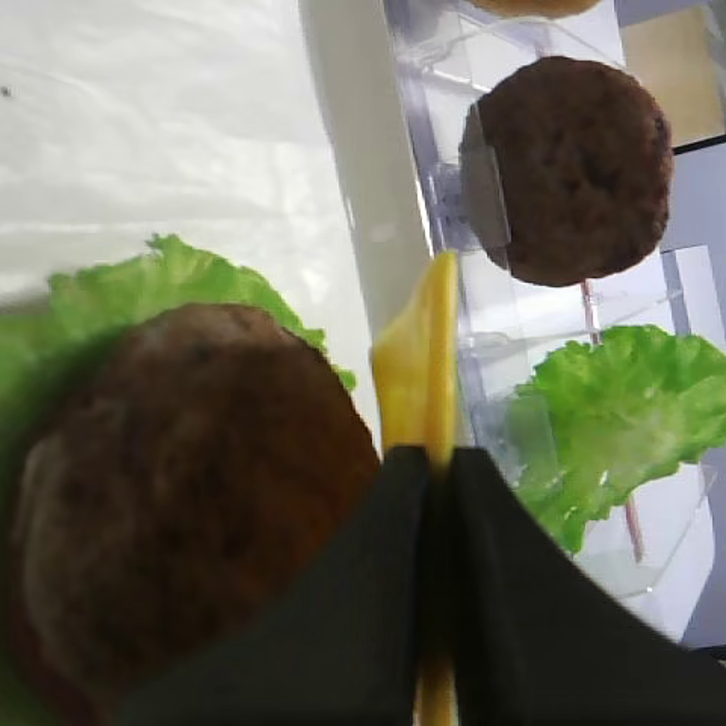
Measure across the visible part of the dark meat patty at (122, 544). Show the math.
Physical span ≈ 7.7 cm
Endpoints: (17, 653), (313, 347)
Span in pixels = sqrt((313 - 17)^2 + (653 - 347)^2) = 426 px
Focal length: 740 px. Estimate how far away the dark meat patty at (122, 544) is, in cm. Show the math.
Distance = focal length * physical span / span in pixels = 740 * 7.7 / 426 = 13.4 cm
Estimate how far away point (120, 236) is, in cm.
17.5
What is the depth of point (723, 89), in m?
5.623
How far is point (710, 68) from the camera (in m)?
5.427
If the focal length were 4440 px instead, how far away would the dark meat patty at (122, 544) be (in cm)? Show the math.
Distance = focal length * physical span / span in pixels = 4440 * 7.7 / 426 = 80.3 cm
